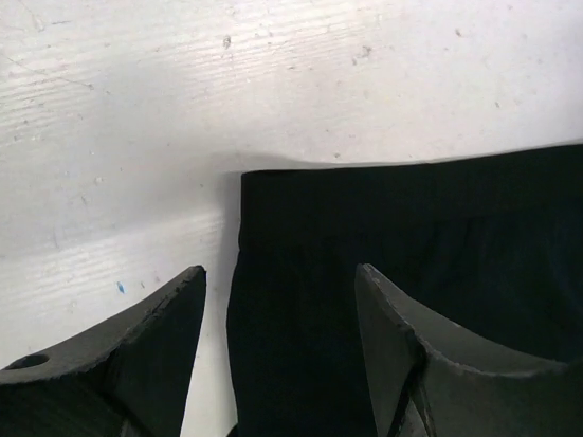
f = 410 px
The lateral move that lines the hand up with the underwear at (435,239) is 9.2 cm to the right.
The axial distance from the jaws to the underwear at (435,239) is 7.5 cm.
